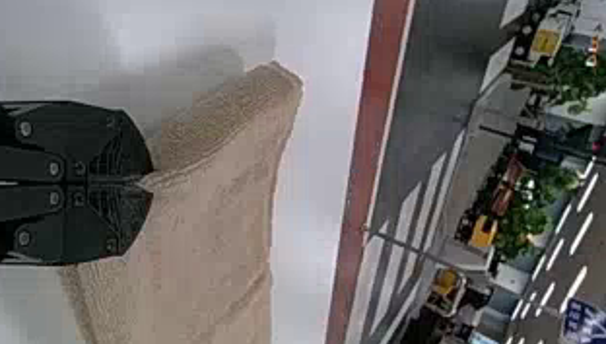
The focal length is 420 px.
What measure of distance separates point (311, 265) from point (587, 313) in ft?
10.14

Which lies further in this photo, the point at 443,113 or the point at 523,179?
the point at 523,179

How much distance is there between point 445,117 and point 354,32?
4.80m

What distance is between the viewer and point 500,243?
985.1 centimetres

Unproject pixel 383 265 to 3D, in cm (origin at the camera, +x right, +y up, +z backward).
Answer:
(91.8, -106.8, -480.0)

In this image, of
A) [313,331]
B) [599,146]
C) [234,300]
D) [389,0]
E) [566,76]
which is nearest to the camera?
[234,300]

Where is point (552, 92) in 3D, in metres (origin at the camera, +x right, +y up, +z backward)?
(4.599, 1.466, -7.848)

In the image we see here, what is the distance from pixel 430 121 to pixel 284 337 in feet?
13.50

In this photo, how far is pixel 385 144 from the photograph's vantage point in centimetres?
335.7

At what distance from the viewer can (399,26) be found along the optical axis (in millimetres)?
2718

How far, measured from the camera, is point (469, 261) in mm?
7137

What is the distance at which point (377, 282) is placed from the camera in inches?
191.22

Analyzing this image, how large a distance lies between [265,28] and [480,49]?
5.74 meters

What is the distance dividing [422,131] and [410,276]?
335.3 centimetres

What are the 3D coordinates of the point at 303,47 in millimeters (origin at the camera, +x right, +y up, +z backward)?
(1, 105, -359)

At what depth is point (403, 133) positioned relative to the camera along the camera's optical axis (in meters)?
3.64

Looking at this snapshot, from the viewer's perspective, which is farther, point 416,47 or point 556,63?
point 556,63

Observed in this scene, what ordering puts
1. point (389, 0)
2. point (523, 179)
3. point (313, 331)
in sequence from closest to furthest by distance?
point (313, 331)
point (389, 0)
point (523, 179)

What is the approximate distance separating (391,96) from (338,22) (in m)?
2.77

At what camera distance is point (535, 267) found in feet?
40.90

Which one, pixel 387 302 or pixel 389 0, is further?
pixel 387 302

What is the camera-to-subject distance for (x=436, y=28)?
3415mm

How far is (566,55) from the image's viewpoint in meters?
8.32
